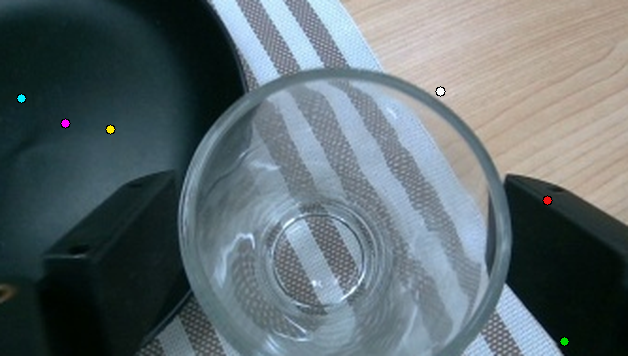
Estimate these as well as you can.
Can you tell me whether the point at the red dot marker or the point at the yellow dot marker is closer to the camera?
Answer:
The point at the red dot marker.
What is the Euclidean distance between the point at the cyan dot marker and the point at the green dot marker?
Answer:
22.7 cm.
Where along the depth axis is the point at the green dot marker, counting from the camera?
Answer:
8.2 cm.
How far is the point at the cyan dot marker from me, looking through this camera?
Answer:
18.8 cm.
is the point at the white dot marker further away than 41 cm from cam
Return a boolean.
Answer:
False
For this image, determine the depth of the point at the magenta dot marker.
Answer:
18.7 cm.
